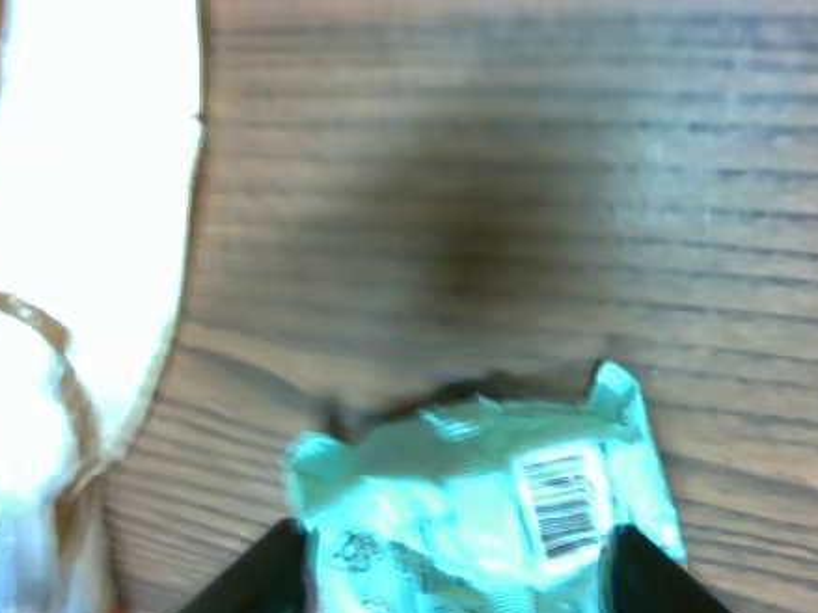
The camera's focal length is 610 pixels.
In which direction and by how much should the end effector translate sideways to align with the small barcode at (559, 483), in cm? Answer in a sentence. The left-right offset of the small barcode at (559, 483) with respect to the end effector is 1.5 centimeters right.
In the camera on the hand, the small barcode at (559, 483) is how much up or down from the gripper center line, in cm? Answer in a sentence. In tool coordinates, the vertical delta from the gripper's pointing axis to the small barcode at (559, 483) is 0.2 centimeters up.
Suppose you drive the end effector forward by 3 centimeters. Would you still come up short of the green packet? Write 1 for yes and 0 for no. 0
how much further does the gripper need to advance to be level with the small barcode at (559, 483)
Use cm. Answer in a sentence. To be level with the small barcode at (559, 483), the gripper must still advance 1.4 centimeters.
